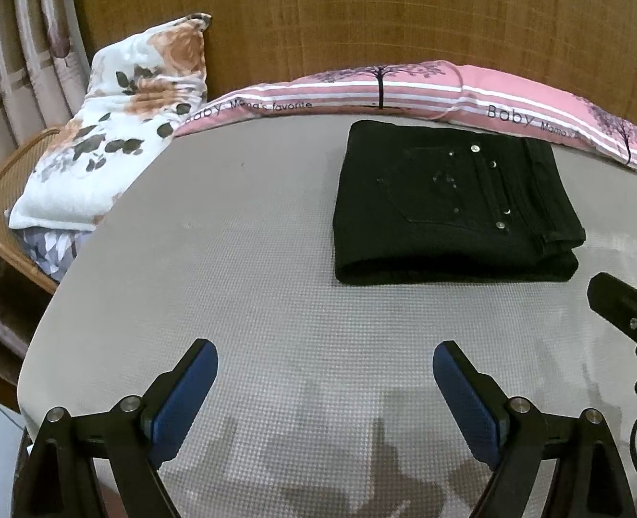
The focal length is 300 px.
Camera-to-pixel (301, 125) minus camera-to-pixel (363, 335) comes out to 0.25 m.
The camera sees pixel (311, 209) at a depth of 0.32 m.
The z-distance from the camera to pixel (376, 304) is 0.24 m.
